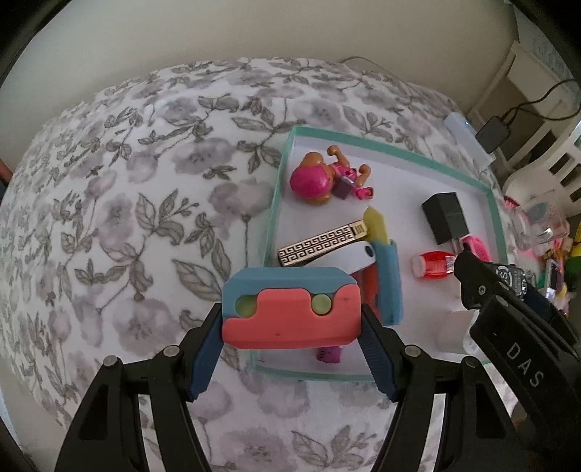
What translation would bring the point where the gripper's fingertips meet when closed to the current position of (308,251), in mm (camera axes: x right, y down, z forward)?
(16, -34, 47)

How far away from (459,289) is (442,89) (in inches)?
19.62

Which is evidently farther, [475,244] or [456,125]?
[456,125]

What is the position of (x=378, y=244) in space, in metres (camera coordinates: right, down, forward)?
(0.070, -0.004, 0.165)

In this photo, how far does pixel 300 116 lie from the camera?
256 mm

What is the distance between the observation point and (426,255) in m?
0.182

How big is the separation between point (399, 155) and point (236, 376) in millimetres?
282

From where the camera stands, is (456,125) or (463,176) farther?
(456,125)

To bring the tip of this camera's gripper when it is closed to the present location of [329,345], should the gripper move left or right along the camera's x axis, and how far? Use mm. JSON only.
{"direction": "right", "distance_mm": 20}

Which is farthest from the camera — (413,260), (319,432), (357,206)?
(357,206)

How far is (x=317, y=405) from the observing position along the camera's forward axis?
0.520 feet

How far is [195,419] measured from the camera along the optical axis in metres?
0.145

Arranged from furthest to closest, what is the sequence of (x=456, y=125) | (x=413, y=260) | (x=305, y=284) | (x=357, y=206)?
1. (x=456, y=125)
2. (x=357, y=206)
3. (x=413, y=260)
4. (x=305, y=284)

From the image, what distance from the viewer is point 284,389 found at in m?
0.162

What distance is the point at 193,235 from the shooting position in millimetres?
201

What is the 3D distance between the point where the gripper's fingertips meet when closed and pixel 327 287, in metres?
0.035

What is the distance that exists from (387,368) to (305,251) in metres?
0.119

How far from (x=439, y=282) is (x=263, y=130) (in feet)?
0.876

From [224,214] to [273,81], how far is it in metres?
0.251

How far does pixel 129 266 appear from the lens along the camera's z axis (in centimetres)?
18.6

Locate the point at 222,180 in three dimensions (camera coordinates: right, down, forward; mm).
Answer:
(-71, -73, 221)

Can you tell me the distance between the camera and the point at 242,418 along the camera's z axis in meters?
0.151

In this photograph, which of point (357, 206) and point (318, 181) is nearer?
point (318, 181)

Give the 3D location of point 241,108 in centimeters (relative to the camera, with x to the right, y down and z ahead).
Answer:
(-6.7, -19.5, 25.8)

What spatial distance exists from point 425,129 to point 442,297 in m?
0.267

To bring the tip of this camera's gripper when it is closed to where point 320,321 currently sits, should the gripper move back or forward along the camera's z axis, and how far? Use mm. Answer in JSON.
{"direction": "back", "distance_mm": 30}

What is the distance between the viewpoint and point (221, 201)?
0.699ft
